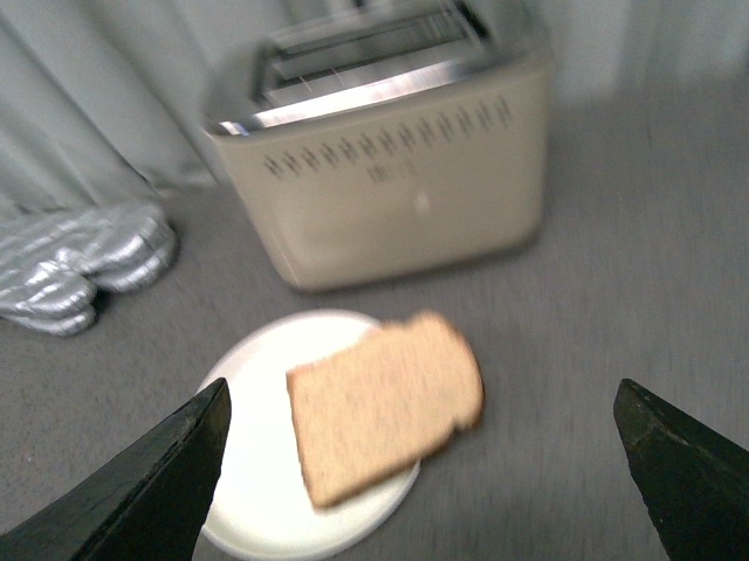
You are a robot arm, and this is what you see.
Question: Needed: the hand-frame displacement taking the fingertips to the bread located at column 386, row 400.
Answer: Left 0.1 centimeters; down 15.8 centimeters; forward 16.1 centimeters.

